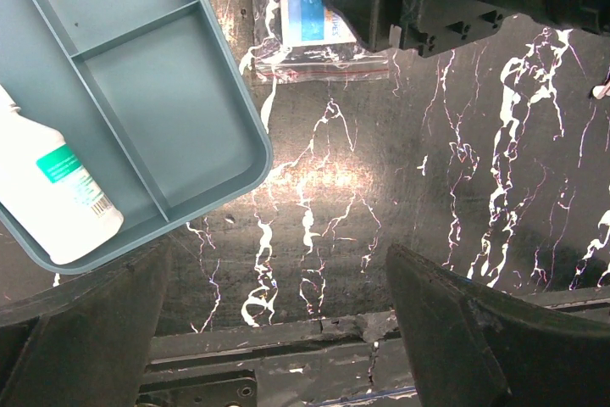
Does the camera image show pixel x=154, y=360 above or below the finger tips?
In the camera image, pixel x=154, y=360 is below the finger tips.
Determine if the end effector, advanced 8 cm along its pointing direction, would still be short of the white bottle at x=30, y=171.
No
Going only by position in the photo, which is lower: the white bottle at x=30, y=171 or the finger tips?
The finger tips are lower in the photo.
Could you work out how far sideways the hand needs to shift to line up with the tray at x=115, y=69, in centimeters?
For the tray at x=115, y=69: 9.6 cm left.
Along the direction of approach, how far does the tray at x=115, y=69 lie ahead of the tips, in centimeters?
Something like 11.7 cm.
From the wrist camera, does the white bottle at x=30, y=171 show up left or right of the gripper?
Left.
